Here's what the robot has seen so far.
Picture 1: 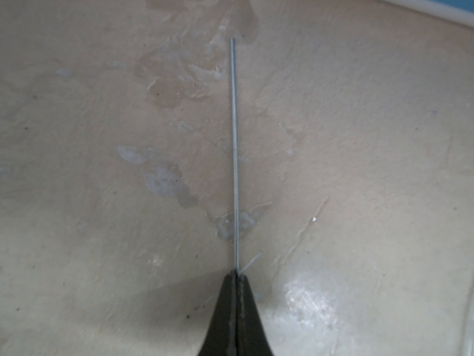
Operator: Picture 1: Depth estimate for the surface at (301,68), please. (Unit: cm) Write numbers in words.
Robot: Nine centimetres.
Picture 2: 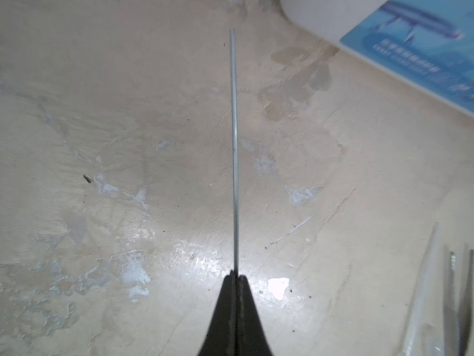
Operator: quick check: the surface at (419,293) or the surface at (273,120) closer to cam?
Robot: The surface at (273,120).
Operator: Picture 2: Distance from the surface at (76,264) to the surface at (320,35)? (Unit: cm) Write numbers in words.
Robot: Twenty-three centimetres.
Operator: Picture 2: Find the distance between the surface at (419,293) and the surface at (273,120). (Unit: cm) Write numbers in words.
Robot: Nineteen centimetres.
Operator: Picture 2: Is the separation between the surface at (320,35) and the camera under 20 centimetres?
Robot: Yes.
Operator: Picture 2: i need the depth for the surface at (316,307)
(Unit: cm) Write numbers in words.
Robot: Seventeen centimetres.
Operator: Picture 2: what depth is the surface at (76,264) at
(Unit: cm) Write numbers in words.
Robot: Fifteen centimetres.
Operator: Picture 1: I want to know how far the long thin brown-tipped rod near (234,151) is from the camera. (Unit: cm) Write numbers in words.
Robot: Nine centimetres.
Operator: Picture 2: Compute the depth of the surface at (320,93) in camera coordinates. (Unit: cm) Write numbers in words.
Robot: Fifteen centimetres.
